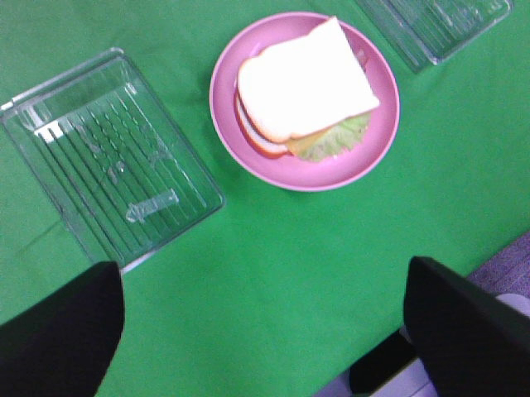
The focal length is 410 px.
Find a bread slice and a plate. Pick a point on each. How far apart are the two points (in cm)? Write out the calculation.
Bread slice: at (306, 83), depth ≈ 42.0 cm
Plate: at (291, 173), depth ≈ 44.6 cm
Gap across the image ≈ 9.3 cm
Depth gap = 44.6 − 42.0 = 2.6 cm
Distance = √(gap across the image² + depth gap²) = √(9.3² + 2.6²) = 9.7 cm
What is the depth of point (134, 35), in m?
0.467
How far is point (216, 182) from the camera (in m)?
0.446
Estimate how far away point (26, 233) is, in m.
0.411
